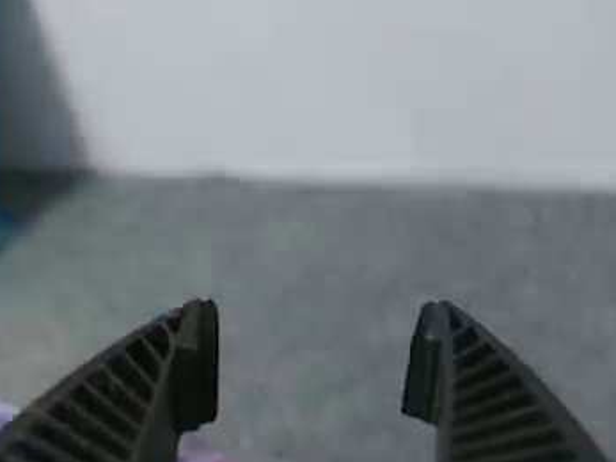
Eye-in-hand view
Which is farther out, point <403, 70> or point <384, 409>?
Comparing point <384, 409> and point <403, 70>, the more distant object is point <403, 70>.
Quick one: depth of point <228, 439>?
Point <228, 439> is at a depth of 0.390 m.
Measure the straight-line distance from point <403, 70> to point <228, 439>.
Measured point to point, point <403, 70> and point <228, 439> are 0.239 m apart.
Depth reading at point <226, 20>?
The z-distance from the camera to point <226, 20> is 0.509 m.
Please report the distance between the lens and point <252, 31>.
Along the camera's viewing axis, point <252, 31> is 0.506 m out.
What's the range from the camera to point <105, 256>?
Along the camera's viewing axis, point <105, 256> is 0.533 m out.
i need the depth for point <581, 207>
From the lens, point <581, 207> is about 0.473 m away.
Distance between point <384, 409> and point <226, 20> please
The straight-line distance between point <384, 409> and point <226, 20> is 0.267 m.
